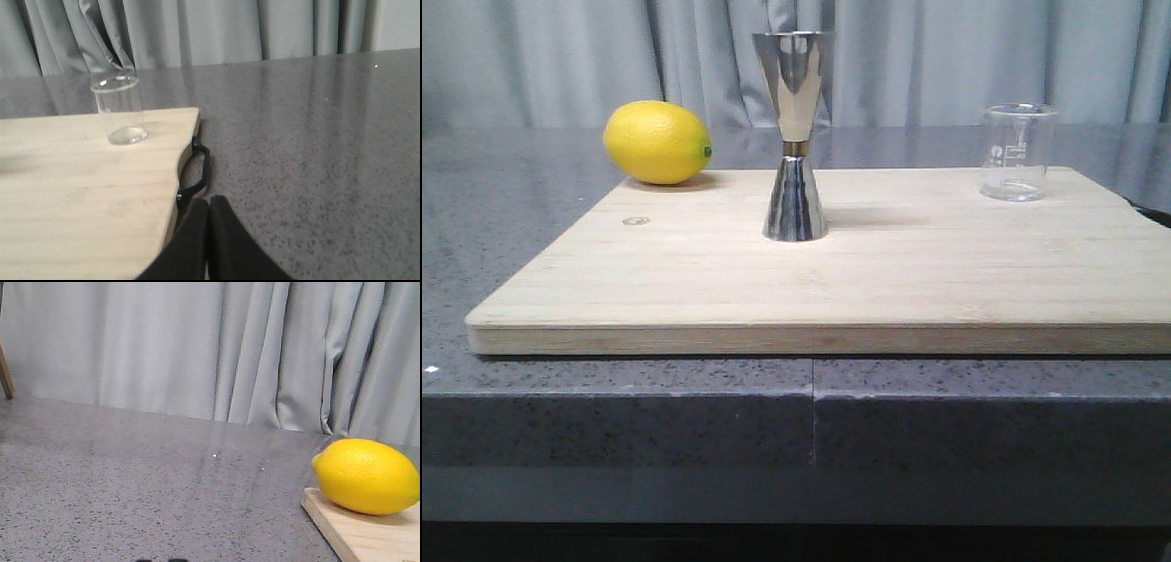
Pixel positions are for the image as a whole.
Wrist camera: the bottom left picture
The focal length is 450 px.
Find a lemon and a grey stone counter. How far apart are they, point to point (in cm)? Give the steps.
Lemon: at (370, 476), depth ≈ 37.4 cm
Grey stone counter: at (99, 509), depth ≈ 38.3 cm
Gap across the image ≈ 22.6 cm
Depth gap = 38.3 − 37.4 = 0.9 cm
Total distance = √(gap across the image² + depth gap²) = √(22.6² + 0.9²) = 22.6 cm
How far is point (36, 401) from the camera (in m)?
0.731
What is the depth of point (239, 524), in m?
0.392
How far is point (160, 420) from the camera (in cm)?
71.7
